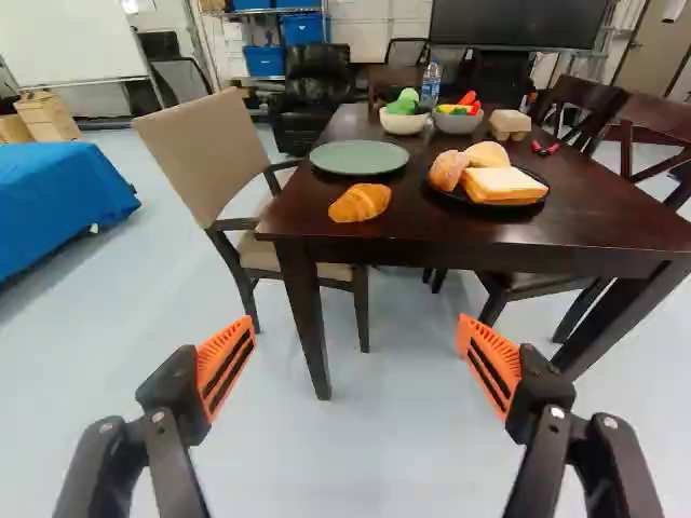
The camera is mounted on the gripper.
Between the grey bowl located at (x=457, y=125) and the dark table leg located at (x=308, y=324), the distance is 76.7 cm.
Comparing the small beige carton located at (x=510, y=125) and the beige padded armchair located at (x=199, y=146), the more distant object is the small beige carton.
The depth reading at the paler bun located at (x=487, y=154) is 56.9 cm.
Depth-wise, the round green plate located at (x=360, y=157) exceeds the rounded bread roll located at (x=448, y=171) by 17.5 cm.
